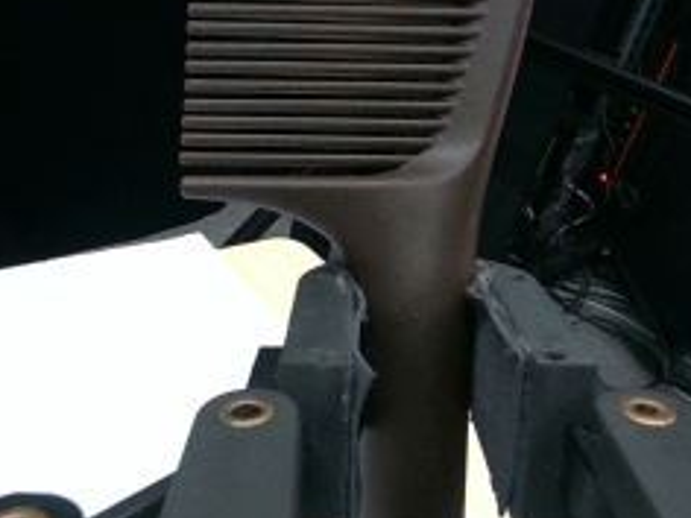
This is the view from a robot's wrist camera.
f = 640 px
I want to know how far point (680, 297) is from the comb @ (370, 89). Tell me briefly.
163.9 centimetres or so.
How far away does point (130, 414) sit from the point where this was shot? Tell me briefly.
34.8 centimetres from the camera.
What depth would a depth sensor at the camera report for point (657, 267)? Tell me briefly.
Depth: 160.6 centimetres.
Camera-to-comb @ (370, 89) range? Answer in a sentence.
It's about 8.1 centimetres away.
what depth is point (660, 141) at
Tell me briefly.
164.8 centimetres, roughly.
